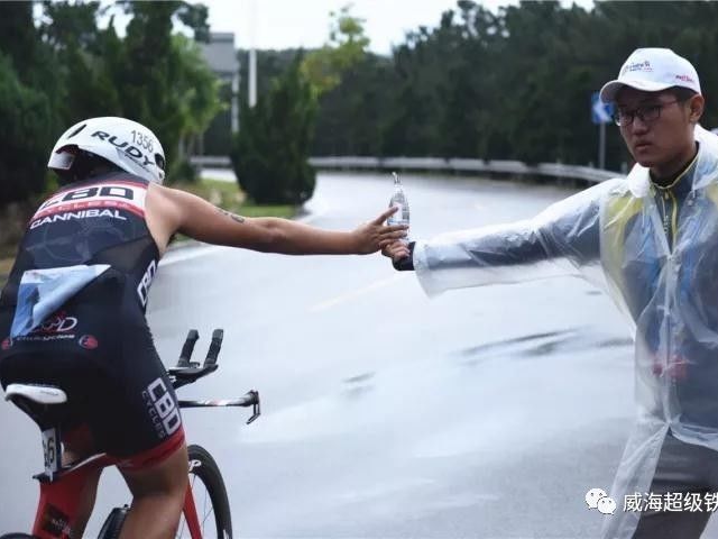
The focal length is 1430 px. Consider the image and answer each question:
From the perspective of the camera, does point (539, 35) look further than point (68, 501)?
Yes

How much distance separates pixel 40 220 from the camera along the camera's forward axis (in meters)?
3.94

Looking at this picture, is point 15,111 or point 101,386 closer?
point 101,386

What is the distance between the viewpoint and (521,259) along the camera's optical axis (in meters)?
4.35

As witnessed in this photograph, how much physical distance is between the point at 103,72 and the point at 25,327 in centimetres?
2072

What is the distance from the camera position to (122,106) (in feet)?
76.6

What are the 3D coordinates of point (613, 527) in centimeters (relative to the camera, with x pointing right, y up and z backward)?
(70, -71, -393)

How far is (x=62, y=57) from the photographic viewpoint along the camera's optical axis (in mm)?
27141

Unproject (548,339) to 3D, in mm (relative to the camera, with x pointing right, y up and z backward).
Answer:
(1568, -581, -11859)

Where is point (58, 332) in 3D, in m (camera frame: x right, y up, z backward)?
(-0.77, -0.16, -3.70)

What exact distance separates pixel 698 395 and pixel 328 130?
6608 cm

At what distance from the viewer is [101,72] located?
24024 mm

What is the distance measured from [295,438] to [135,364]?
4.61 metres

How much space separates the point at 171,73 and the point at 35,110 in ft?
19.2

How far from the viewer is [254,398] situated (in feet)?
14.5

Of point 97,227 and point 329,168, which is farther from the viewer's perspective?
point 329,168

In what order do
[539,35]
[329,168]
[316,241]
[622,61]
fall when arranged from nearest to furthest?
[316,241]
[622,61]
[539,35]
[329,168]

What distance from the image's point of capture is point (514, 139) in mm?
42507

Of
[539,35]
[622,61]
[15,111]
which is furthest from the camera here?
[539,35]

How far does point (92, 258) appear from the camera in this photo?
375 cm

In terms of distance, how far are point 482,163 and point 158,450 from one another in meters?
42.5

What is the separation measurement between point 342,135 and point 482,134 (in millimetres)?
20994

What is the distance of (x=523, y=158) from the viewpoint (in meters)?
41.9
